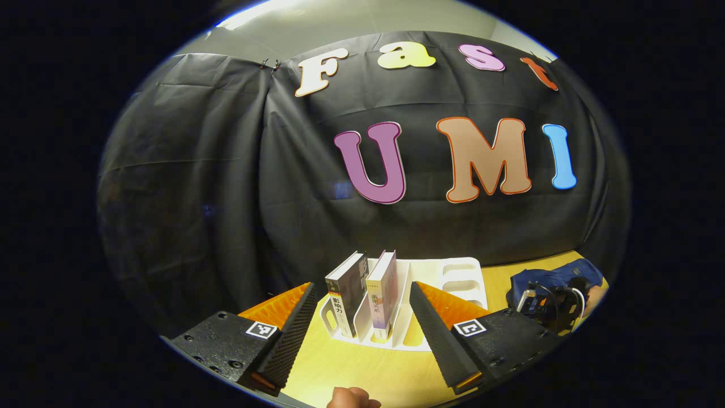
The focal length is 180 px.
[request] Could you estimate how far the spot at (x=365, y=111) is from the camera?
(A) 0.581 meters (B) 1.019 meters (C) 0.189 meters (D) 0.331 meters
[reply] A
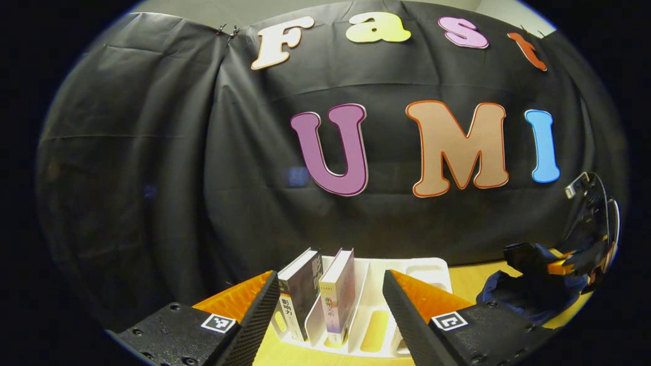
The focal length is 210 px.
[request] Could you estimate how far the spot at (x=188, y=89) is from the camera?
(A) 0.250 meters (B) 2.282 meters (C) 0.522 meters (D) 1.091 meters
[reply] C
